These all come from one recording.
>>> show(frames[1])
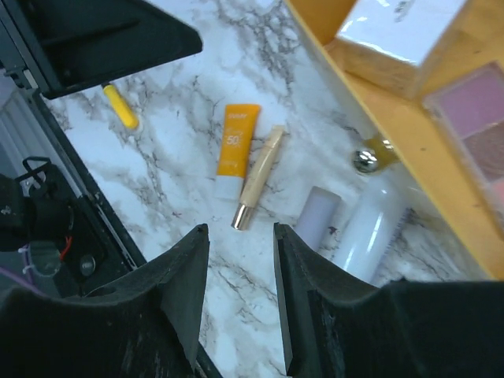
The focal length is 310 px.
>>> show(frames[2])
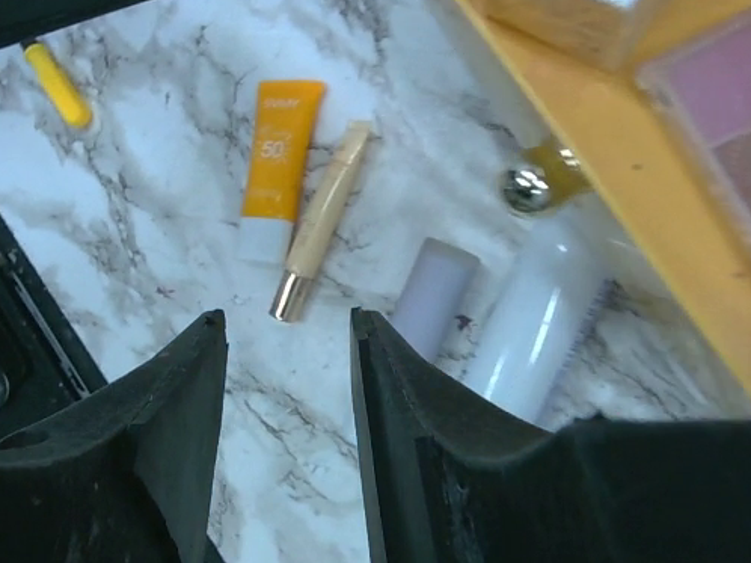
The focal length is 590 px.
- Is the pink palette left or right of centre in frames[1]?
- right
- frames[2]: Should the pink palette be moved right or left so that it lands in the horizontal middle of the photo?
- left
